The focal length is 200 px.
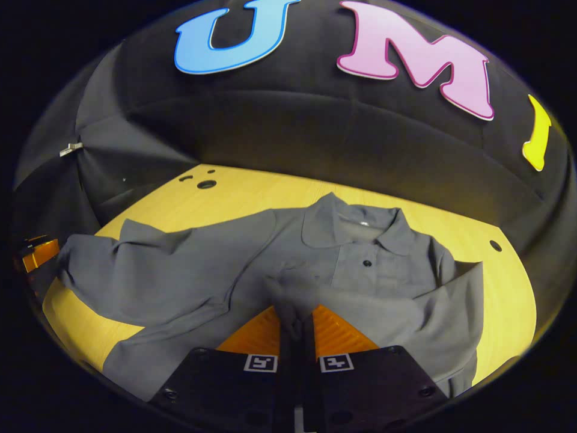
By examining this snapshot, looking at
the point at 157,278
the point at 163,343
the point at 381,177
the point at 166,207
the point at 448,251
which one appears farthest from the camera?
the point at 381,177

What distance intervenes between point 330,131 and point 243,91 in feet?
0.734

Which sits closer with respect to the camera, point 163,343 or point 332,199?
point 163,343

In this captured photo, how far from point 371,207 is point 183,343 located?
1.450ft

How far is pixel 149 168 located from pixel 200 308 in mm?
581

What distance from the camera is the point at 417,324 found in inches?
6.72

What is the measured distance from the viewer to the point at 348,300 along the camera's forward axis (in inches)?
8.33

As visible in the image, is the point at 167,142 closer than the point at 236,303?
No

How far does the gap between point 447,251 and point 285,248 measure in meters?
0.322

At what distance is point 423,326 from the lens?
16.6 cm

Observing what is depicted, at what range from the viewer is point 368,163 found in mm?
427

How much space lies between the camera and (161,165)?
21.15 inches

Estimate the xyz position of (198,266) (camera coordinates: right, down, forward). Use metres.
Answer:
(-0.132, 0.081, 0.252)

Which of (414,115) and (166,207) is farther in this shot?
(166,207)

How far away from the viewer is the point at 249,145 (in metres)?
0.469

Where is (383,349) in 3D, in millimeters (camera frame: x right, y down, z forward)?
(43, 68, 59)

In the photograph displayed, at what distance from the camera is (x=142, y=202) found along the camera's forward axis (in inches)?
16.25

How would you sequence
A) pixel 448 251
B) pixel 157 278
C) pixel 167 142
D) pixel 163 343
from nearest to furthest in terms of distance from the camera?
pixel 163 343, pixel 157 278, pixel 448 251, pixel 167 142

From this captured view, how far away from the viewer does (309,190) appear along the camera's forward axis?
473 millimetres

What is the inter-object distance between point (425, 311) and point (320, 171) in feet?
1.406

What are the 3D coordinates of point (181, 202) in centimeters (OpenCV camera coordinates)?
(-25.5, -3.8, 41.1)

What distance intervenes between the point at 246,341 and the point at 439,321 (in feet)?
0.848

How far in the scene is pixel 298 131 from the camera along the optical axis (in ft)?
1.335
